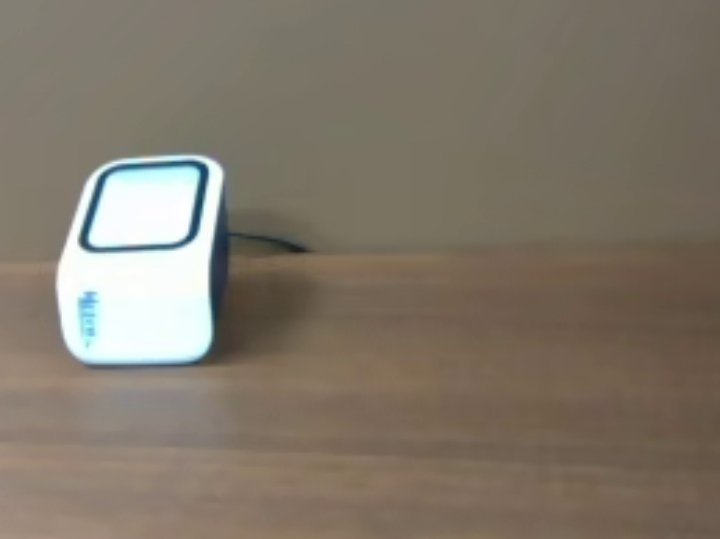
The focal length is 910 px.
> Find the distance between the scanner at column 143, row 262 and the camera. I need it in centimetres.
49.7 centimetres
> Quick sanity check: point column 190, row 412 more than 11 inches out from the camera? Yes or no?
Yes
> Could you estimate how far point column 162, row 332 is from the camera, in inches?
19.7 inches
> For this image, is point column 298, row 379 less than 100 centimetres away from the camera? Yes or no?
Yes
